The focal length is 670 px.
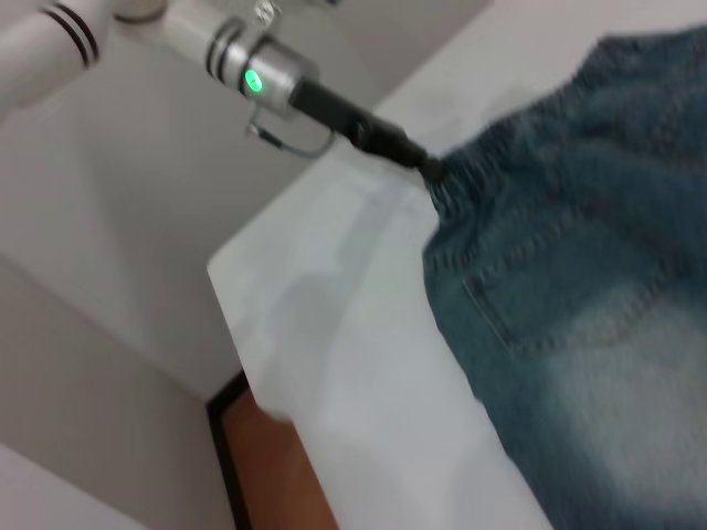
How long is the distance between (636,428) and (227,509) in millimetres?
1597

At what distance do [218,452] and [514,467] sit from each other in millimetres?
1730

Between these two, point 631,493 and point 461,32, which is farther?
point 461,32

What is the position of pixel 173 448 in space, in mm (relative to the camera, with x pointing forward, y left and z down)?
(1730, 480, 468)

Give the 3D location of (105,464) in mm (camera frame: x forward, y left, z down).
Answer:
(1390, 526, 407)

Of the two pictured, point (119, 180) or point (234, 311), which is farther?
point (119, 180)

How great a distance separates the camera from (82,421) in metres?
1.423

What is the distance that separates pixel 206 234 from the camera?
1.618 m

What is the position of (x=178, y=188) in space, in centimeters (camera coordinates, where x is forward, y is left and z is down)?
(151.9, 41.3, -17.8)

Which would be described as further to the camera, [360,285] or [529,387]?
[360,285]

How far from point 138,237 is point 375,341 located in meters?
1.157

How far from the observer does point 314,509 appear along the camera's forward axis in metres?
1.626

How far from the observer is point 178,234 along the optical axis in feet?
5.244

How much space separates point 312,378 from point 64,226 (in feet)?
3.646

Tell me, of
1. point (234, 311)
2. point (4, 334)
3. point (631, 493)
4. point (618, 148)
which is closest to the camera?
point (631, 493)

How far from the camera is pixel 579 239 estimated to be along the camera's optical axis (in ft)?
1.566

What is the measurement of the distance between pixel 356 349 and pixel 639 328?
24.1cm

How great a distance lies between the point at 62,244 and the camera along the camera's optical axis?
1515mm

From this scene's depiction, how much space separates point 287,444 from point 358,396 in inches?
55.78

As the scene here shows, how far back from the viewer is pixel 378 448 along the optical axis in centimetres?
46.6

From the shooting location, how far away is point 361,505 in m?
0.440

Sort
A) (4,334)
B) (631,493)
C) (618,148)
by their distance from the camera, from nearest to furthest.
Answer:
1. (631,493)
2. (618,148)
3. (4,334)

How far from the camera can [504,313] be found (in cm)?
47.1
